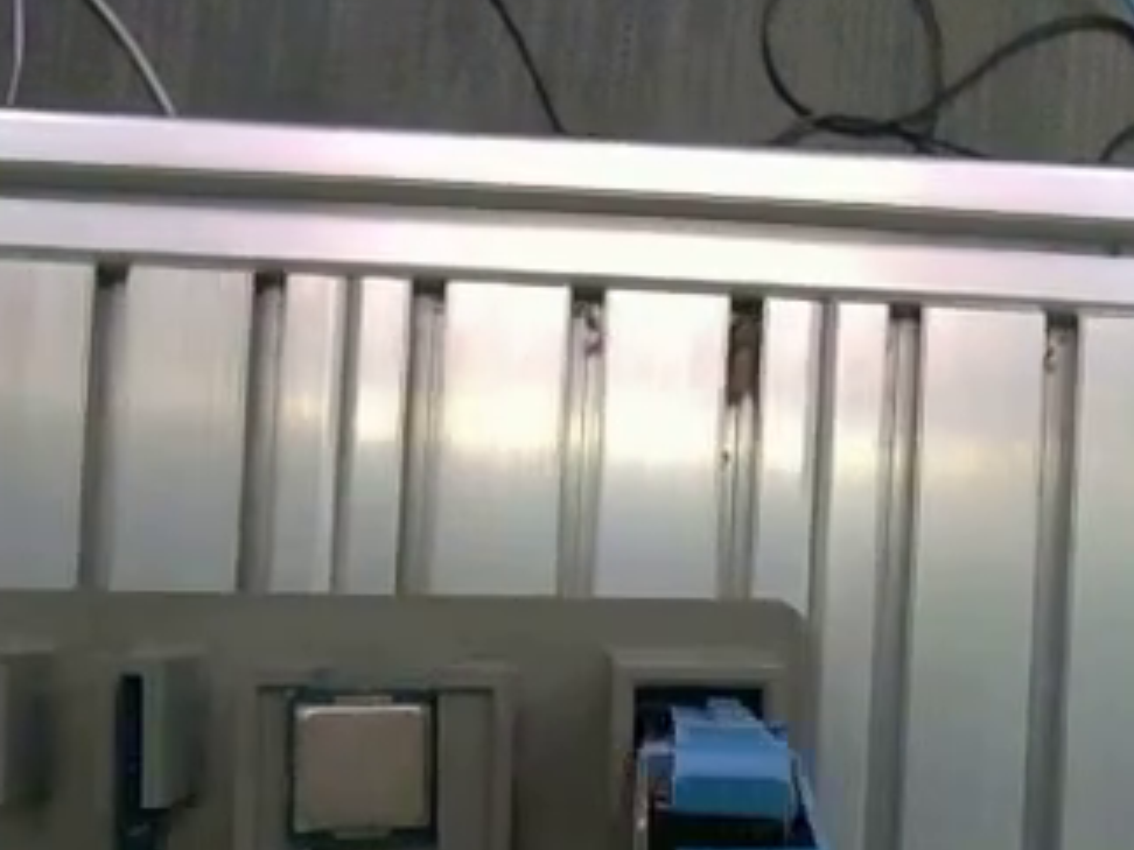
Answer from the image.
From the image, the width of the small square silver chip is estimated at 3 cm.
